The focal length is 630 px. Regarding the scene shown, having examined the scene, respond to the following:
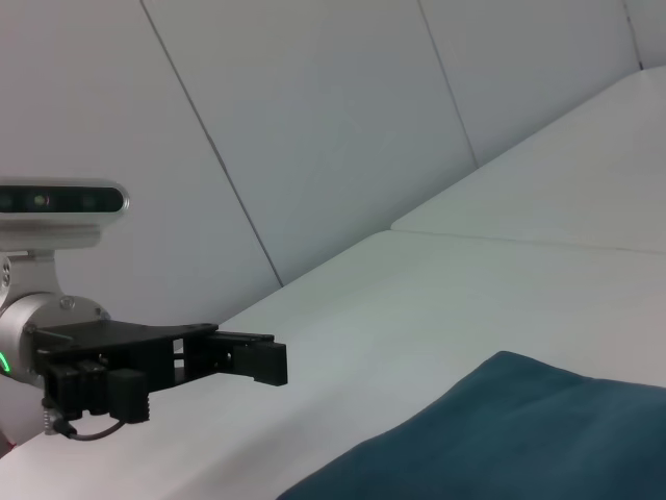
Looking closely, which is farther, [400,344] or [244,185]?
[244,185]

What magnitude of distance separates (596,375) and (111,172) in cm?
65.6

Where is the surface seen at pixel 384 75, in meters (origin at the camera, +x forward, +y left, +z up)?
(0.974, -0.070, 0.272)

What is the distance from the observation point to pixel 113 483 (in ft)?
1.95

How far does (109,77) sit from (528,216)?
0.56 meters

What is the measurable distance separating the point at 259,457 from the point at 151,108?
519 millimetres

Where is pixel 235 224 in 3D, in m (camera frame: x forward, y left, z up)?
(0.921, 0.151, 0.041)

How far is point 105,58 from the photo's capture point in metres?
0.82

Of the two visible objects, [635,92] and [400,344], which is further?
[635,92]

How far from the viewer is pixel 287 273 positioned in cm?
96.6

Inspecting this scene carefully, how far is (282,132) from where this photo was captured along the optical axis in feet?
3.04

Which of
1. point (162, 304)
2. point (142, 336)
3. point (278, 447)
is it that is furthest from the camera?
point (162, 304)

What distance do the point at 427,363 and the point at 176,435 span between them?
0.875ft

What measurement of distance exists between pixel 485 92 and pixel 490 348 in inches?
25.39

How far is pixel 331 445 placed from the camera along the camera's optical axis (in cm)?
49.2

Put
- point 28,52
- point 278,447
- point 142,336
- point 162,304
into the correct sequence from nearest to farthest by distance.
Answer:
1. point 142,336
2. point 278,447
3. point 28,52
4. point 162,304

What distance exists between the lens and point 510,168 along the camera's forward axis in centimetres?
95.8

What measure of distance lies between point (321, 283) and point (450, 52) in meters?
0.44

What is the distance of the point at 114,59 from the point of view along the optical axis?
82.1 cm

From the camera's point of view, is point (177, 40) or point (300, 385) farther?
point (177, 40)

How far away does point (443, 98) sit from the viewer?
102.1cm

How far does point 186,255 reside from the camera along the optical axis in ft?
2.95

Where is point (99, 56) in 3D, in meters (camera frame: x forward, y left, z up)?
(0.812, 0.306, 0.249)
